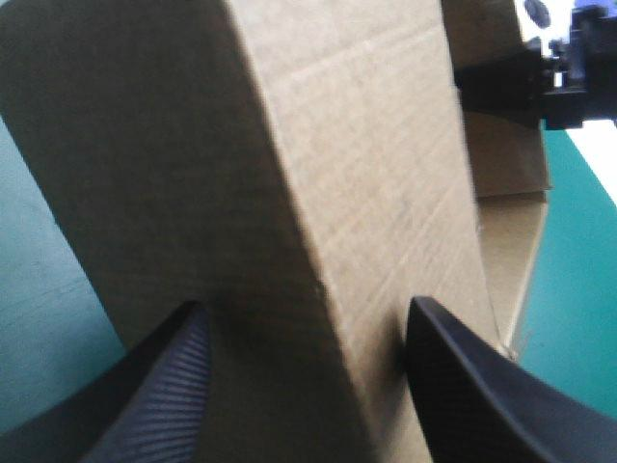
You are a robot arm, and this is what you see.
the spot at pixel 321,113 camera range (mm):
102
larger camera distance the spot at pixel 252,415 or the spot at pixel 275,316:
spot at pixel 252,415
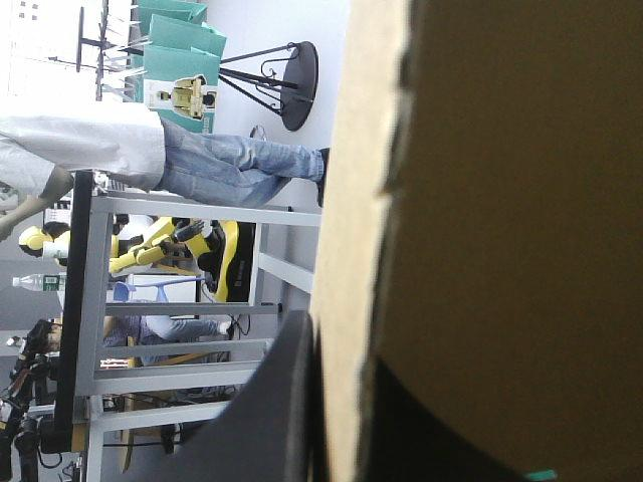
the spot at pixel 273,134 camera range (mm):
3066
larger camera distance the spot at pixel 305,204 or the spot at pixel 213,297:
spot at pixel 213,297
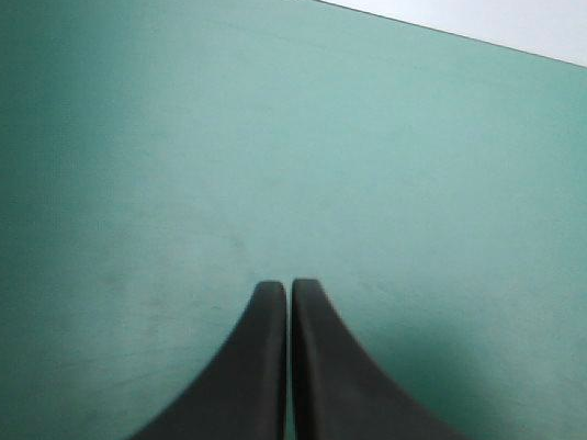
the spot at pixel 330,402 camera range (mm):
74
larger camera distance the spot at pixel 144,26 or the spot at pixel 382,31:
spot at pixel 382,31
